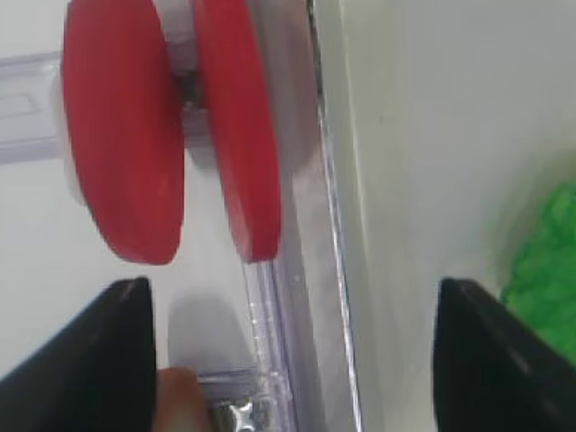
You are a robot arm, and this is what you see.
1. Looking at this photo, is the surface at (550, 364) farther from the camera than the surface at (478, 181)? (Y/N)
N
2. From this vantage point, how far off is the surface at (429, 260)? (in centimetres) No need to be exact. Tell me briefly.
Looking through the camera, the surface at (429, 260) is about 26 centimeters away.
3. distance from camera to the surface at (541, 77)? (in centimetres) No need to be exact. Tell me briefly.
Relative to the camera, the surface at (541, 77) sits at a depth of 23 centimeters.
